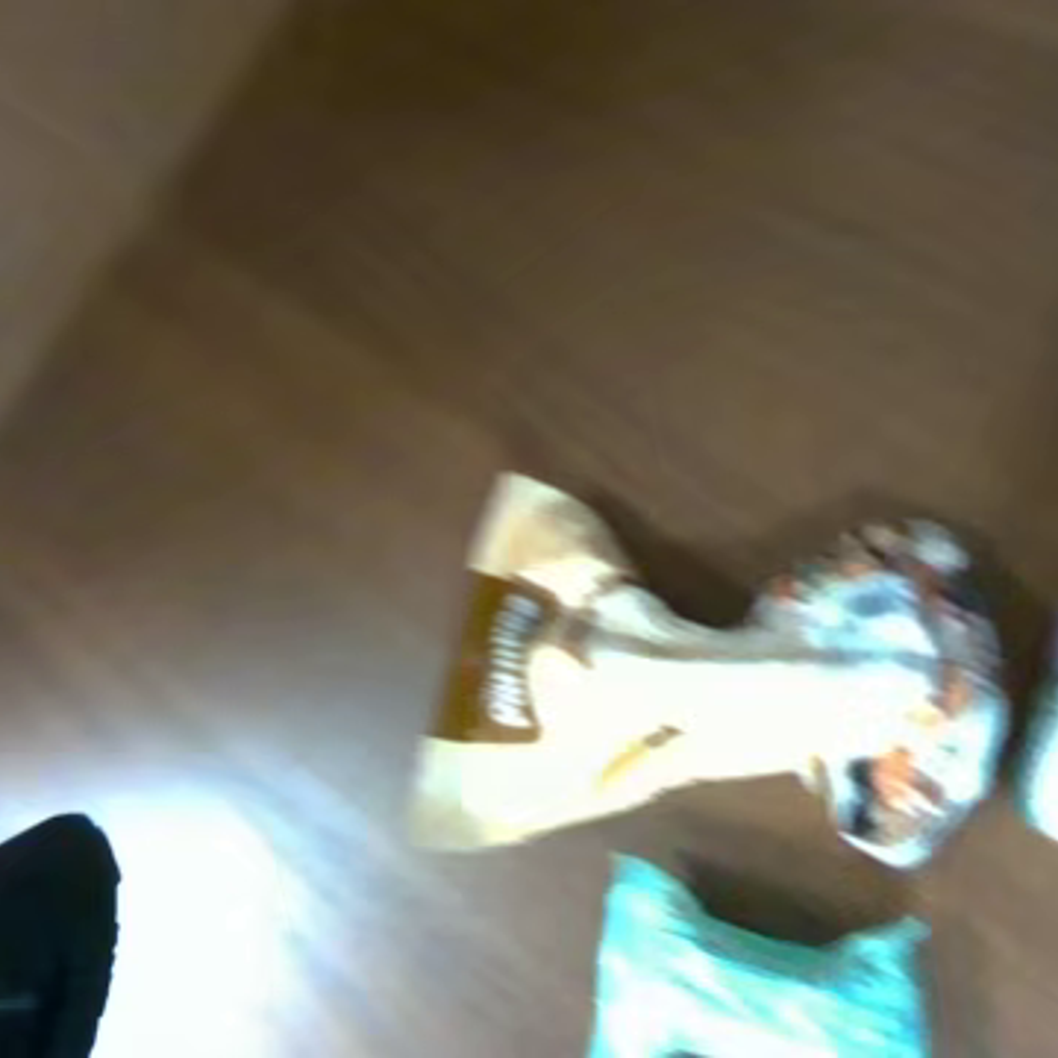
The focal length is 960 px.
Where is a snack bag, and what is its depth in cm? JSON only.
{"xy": [612, 703], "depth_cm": 36.1}
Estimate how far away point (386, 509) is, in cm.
45.1
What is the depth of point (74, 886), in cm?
8.7
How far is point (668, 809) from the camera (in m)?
0.38
